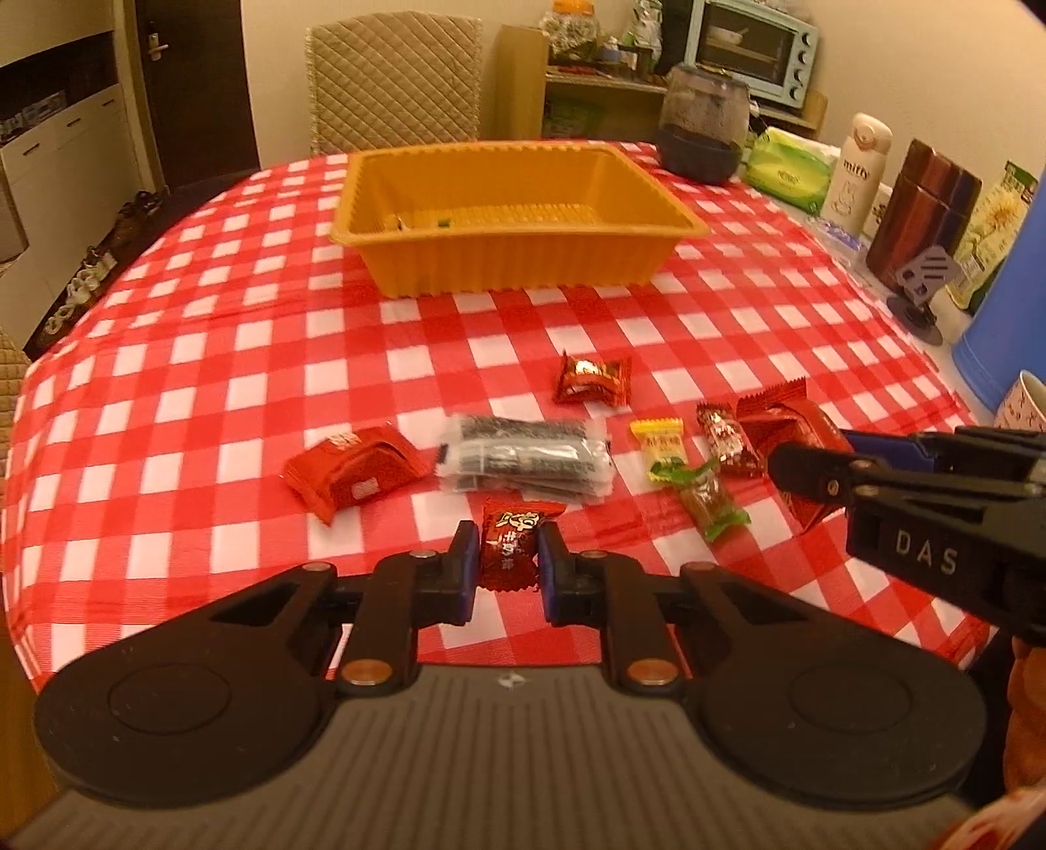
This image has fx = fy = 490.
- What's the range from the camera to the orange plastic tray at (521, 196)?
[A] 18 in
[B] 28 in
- [A] 18 in
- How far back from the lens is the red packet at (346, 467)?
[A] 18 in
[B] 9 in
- [B] 9 in
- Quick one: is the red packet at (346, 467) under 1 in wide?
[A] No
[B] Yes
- [A] No
